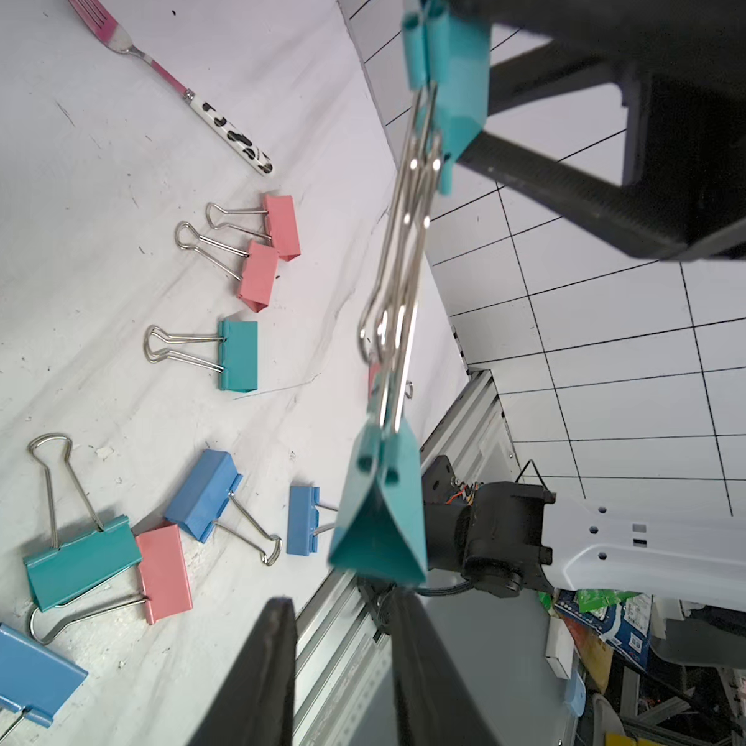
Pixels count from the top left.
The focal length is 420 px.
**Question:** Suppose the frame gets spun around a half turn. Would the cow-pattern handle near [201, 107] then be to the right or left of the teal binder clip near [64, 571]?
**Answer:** Left

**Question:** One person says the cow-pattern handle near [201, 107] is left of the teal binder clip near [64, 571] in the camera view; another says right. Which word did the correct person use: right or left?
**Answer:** Right

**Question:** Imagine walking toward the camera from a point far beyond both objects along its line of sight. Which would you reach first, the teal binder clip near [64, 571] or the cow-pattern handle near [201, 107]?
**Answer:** The cow-pattern handle

